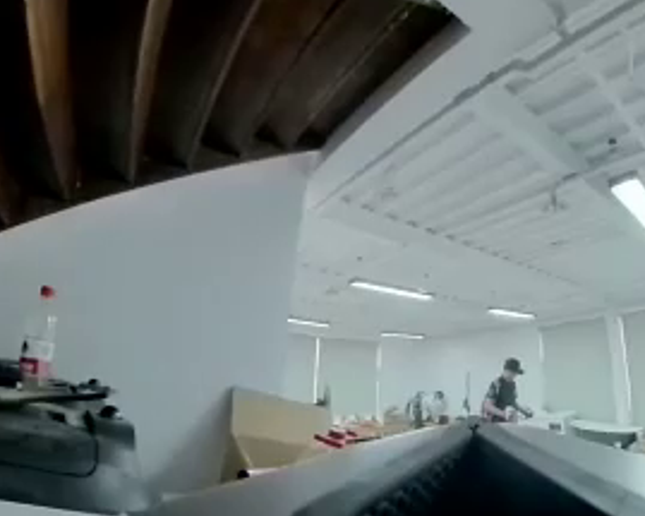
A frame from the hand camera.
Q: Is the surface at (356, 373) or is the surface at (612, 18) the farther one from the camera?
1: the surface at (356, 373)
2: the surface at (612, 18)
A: 1: the surface at (356, 373)
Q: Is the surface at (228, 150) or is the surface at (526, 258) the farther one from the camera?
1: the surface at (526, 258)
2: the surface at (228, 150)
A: 1: the surface at (526, 258)
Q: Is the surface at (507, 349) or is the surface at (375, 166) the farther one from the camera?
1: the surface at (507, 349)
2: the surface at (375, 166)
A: 1: the surface at (507, 349)
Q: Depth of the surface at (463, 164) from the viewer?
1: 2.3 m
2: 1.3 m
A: 1: 2.3 m
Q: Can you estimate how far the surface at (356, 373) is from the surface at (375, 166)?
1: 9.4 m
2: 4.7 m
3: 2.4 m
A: 2: 4.7 m
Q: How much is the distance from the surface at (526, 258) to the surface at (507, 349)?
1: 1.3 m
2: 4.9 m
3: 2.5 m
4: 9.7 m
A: 3: 2.5 m
